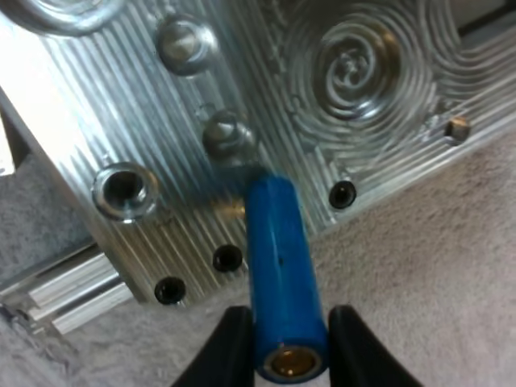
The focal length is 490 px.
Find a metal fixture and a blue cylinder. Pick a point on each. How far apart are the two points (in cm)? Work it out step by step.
Metal fixture: at (348, 89), depth ≈ 16.1 cm
Blue cylinder: at (291, 334), depth ≈ 9.8 cm
Gap in the image plane ≈ 6.7 cm
Depth gap = 16.1 − 9.8 = 6.3 cm
Total distance = √(gap in the image plane² + depth gap²) = √(6.7² + 6.3²) = 9.2 cm
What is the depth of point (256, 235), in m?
0.128
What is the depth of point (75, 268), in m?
0.191
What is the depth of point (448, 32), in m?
0.164
